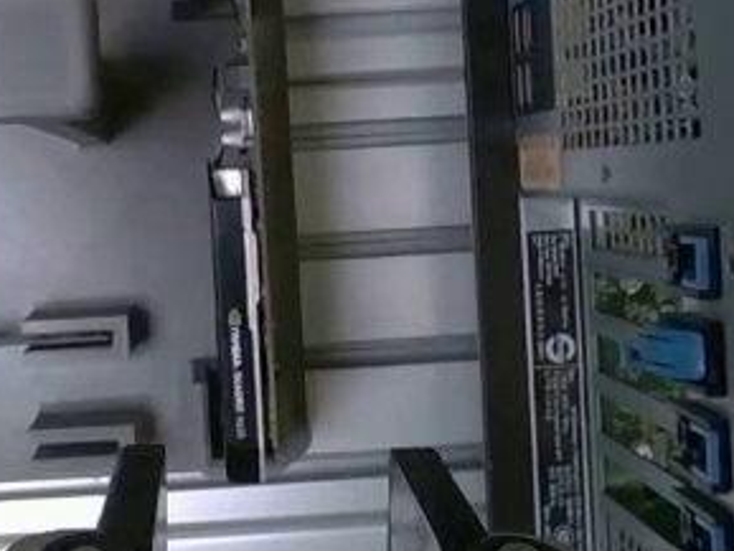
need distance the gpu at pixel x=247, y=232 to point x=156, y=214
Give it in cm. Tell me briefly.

Between the gpu at pixel x=247, y=232 and point x=156, y=214, the distance is 7.9cm.

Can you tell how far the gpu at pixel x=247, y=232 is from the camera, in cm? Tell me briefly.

The distance from the camera to the gpu at pixel x=247, y=232 is 27.7cm.

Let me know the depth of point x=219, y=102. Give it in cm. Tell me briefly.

The estimated depth of point x=219, y=102 from the camera is 27.9cm.

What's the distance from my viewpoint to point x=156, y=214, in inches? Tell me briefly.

The distance from the camera to point x=156, y=214 is 13.6in.

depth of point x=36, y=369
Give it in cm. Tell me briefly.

The camera is separated from point x=36, y=369 by 34.2cm.

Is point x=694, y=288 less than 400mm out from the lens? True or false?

True

